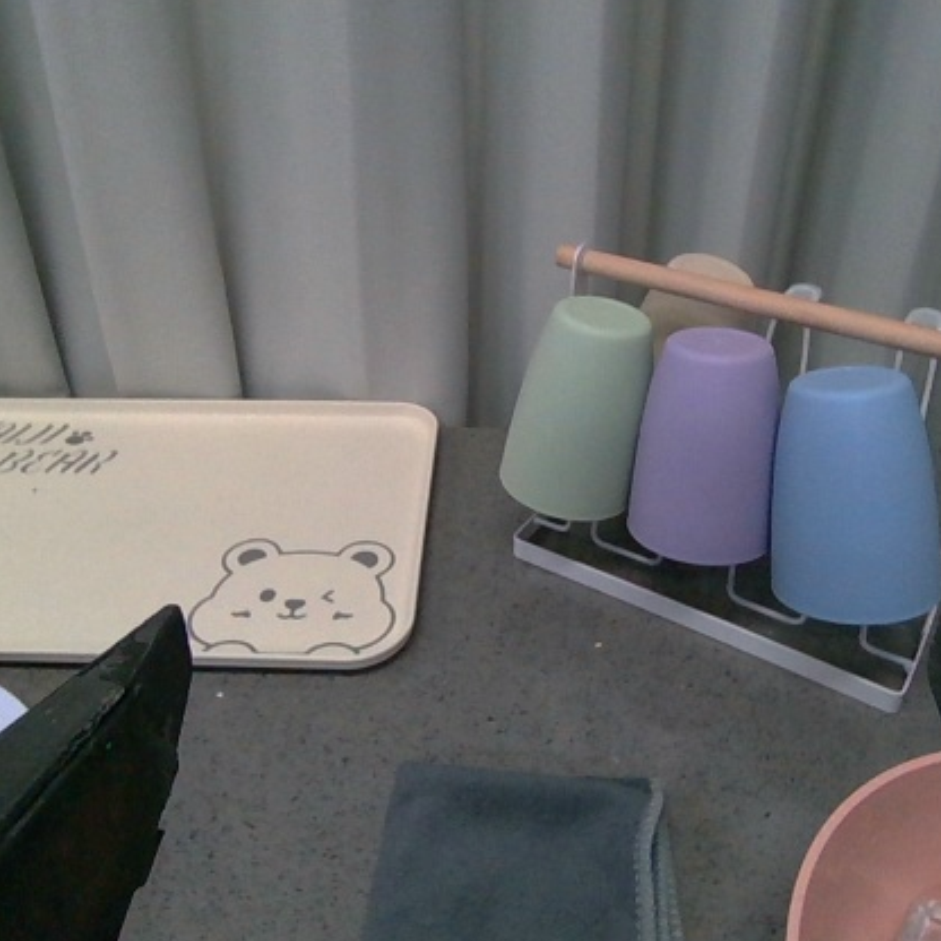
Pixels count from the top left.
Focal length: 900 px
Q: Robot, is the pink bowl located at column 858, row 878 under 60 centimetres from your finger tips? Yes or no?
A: Yes.
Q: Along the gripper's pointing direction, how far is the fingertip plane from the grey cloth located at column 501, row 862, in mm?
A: 150 millimetres.
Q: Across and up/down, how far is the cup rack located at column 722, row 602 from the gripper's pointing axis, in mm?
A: Right by 131 millimetres; down by 264 millimetres.
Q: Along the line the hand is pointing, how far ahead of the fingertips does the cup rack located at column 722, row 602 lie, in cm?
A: 30.7 centimetres.
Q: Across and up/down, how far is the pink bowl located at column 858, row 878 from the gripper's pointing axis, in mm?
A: Right by 120 millimetres; down by 205 millimetres.
